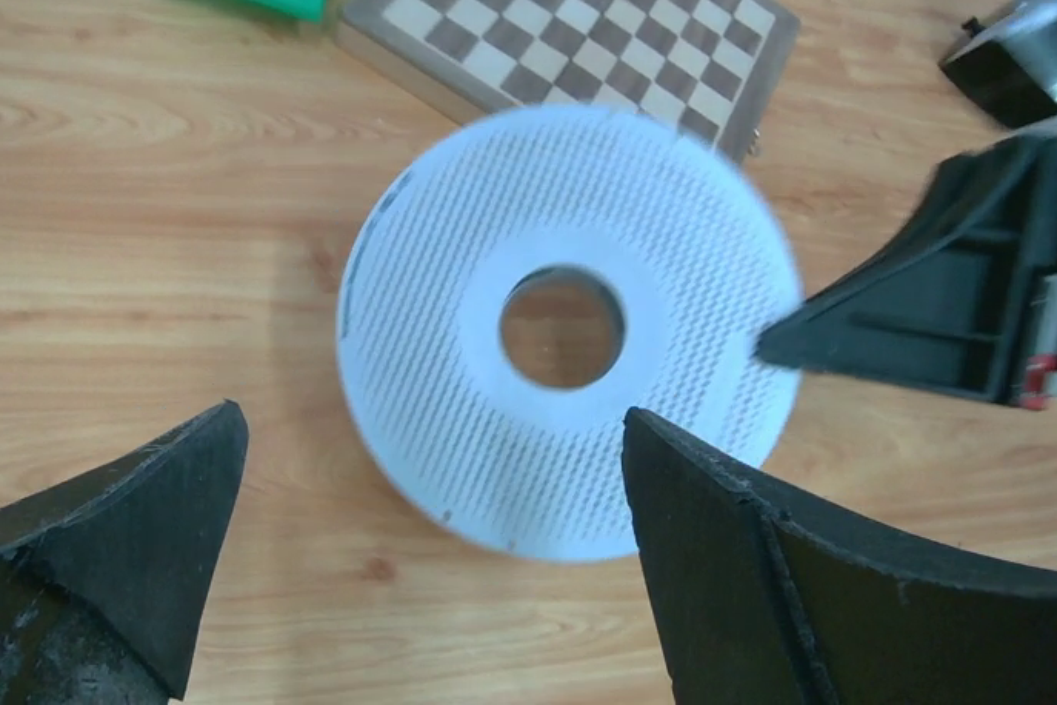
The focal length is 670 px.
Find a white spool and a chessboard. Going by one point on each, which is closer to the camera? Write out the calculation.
White spool: at (562, 185), depth ≈ 29.2 cm
Chessboard: at (662, 42), depth ≈ 50.3 cm
Compare the depths: 29.2 < 50.3
Closer to the camera: white spool
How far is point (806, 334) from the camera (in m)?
0.265
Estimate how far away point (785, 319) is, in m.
0.270
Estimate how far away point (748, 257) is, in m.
0.279
